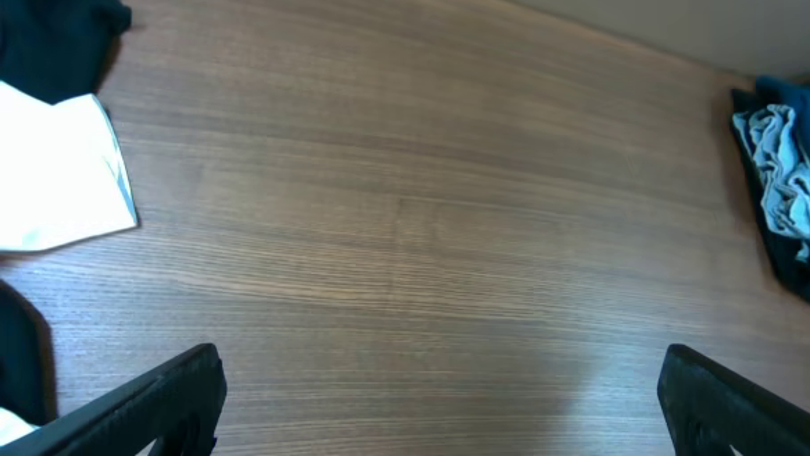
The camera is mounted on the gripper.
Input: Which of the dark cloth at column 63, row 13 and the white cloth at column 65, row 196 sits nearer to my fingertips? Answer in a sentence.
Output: In the comparison of the dark cloth at column 63, row 13 and the white cloth at column 65, row 196, the gripper's nearest is the white cloth.
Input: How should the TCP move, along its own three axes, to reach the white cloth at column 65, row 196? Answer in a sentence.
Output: In the gripper's own frame, the offset from the fingertips to the white cloth at column 65, row 196 is 27.0 cm left, 6.1 cm down and 21.7 cm forward.
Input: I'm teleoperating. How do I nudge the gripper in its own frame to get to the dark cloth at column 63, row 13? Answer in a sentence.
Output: Measured from the fingertips in the tool frame, the dark cloth at column 63, row 13 lies 30.1 cm left, 5.4 cm up and 31.1 cm forward.
